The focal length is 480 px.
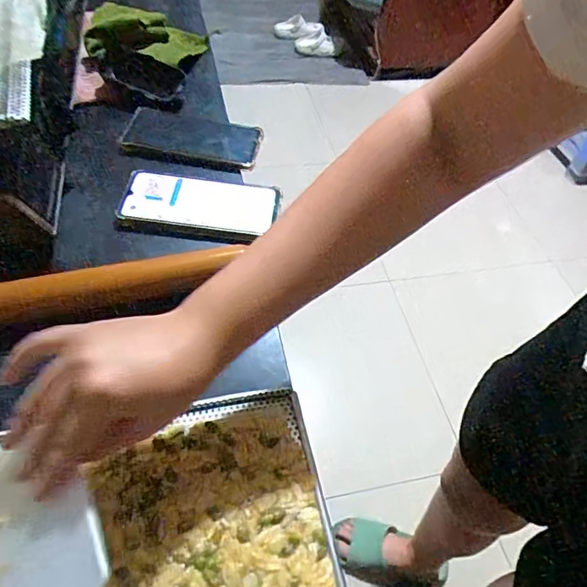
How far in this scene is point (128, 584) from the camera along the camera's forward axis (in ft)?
1.011

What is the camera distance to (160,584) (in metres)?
0.310

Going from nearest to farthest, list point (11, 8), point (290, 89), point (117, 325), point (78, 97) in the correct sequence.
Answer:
point (117, 325), point (11, 8), point (78, 97), point (290, 89)

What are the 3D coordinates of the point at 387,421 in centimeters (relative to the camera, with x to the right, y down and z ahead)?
(22.1, 30.1, 113.8)

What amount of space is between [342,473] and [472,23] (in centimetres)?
192.5

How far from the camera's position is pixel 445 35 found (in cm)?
210.7

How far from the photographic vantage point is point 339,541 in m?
1.052

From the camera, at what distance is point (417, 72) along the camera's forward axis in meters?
2.288

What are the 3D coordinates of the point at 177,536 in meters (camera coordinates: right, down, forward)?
(-0.079, 0.165, 0.327)

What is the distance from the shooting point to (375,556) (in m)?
1.012

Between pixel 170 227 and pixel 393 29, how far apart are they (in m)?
1.833

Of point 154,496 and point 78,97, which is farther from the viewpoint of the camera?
point 78,97

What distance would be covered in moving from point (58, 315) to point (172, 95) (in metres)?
0.375

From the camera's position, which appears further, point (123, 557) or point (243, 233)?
point (243, 233)

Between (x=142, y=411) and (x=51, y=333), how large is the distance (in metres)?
0.079

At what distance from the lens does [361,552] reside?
1018mm

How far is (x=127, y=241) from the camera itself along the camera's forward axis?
49.5 cm

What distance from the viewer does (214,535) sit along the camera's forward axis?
13.01 inches

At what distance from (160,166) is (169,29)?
30.1 cm

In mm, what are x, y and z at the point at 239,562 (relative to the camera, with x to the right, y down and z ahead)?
(-36, 180, 323)

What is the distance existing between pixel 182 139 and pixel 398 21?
172.4cm

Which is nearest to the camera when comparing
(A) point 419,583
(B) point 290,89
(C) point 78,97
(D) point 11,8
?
(D) point 11,8

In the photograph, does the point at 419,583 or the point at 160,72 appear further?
the point at 419,583
